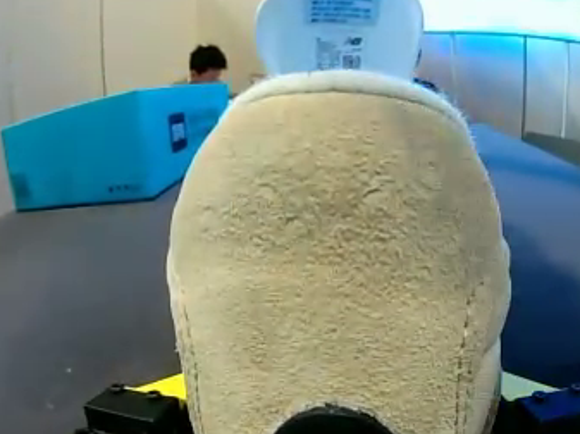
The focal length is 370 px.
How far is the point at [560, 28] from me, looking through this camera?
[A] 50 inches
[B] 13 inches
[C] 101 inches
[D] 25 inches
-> A
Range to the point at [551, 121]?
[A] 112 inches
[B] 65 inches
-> B
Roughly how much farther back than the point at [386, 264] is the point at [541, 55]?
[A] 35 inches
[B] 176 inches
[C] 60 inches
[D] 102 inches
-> C
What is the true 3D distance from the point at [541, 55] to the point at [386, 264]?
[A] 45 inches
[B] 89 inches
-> B
